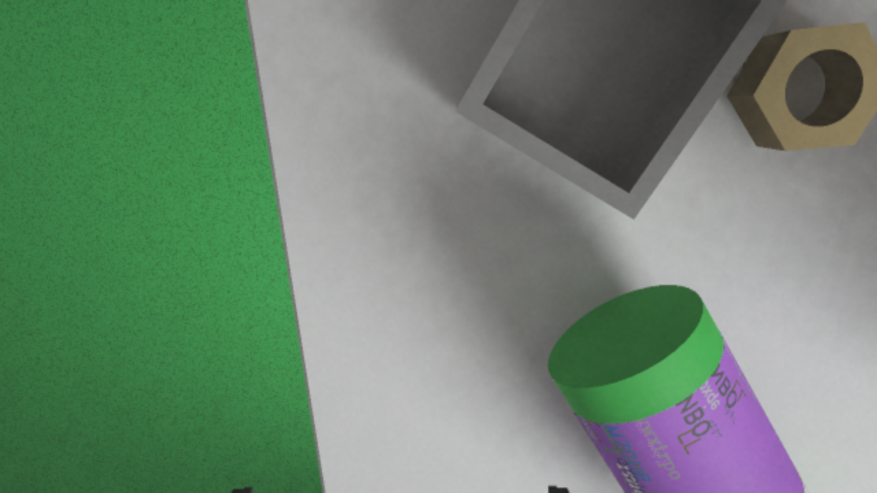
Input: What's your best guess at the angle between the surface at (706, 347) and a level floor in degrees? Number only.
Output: 45
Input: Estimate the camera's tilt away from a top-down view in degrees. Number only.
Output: 15
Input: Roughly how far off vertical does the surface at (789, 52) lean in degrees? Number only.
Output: 89
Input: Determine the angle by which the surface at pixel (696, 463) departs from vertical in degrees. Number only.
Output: 88
